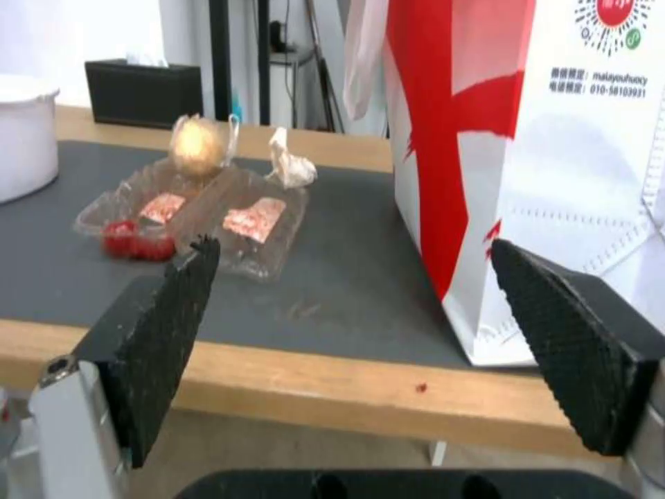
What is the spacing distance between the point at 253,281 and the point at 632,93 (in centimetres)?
31.7

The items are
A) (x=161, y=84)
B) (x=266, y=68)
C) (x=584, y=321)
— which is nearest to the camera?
(x=584, y=321)

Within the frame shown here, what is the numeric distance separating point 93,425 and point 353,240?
0.363 metres

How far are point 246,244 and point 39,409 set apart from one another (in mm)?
324

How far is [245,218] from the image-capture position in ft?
1.380

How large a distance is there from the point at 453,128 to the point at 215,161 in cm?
41.2

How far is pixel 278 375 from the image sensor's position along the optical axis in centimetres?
26.5

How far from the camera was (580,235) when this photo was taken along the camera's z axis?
0.780 feet

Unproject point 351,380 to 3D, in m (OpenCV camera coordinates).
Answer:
(0.014, 0.078, 0.265)

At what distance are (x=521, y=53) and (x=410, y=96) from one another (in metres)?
0.103

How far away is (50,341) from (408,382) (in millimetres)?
287

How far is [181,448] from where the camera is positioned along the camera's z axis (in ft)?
3.532

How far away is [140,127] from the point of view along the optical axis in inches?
29.91

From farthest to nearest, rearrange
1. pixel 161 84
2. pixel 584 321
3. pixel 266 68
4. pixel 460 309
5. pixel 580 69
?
pixel 266 68, pixel 161 84, pixel 460 309, pixel 580 69, pixel 584 321

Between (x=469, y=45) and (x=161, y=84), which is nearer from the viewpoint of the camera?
(x=469, y=45)

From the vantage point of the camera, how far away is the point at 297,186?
52.1 centimetres

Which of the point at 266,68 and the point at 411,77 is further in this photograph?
the point at 266,68

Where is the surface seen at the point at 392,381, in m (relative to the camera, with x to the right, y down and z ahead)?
(0.046, 0.080, 0.266)

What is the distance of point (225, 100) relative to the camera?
1006mm

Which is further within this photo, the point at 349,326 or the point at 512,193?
the point at 349,326

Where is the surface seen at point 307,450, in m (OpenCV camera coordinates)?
(-0.085, 0.495, 1.091)

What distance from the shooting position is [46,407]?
0.064 m

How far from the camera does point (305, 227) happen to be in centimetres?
43.2
